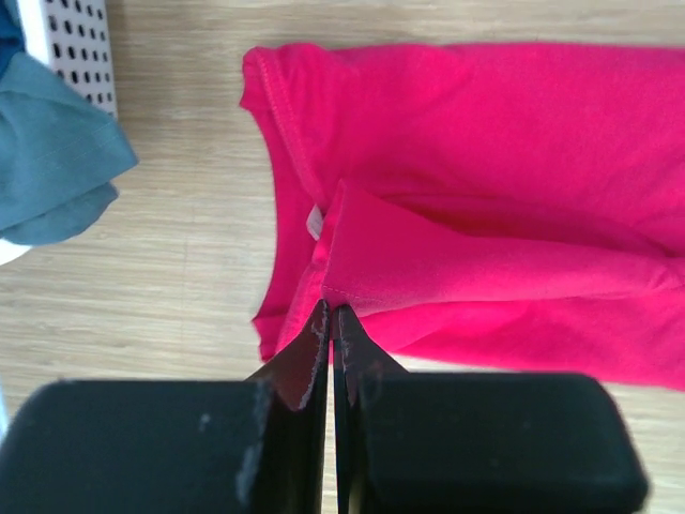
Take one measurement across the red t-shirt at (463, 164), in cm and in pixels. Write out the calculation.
Physical size ≈ 19.6 cm
Edge pixels: (463, 45), (463, 362)
Size in the image = 362 − 45 = 317 px
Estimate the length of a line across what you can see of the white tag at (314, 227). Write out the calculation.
Physical size ≈ 2.1 cm
Edge pixels: (314, 206), (314, 240)
Size in the image = 240 − 206 = 34 px
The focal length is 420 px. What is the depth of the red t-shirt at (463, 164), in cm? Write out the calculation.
Depth = focal length × physical size / size in the image = 420 × 19.6 / 317 = 26.0 cm
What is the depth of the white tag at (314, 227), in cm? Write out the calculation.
Depth = focal length × physical size / size in the image = 420 × 2.1 / 34 = 25.9 cm
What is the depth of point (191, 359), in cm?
32.6
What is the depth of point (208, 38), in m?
0.253
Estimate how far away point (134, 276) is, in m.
0.309
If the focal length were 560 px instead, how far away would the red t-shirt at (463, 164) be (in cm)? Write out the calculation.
Depth = focal length × physical size / size in the image = 560 × 19.6 / 317 = 34.6 cm
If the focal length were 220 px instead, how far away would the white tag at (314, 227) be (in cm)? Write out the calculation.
Depth = focal length × physical size / size in the image = 220 × 2.1 / 34 = 13.6 cm
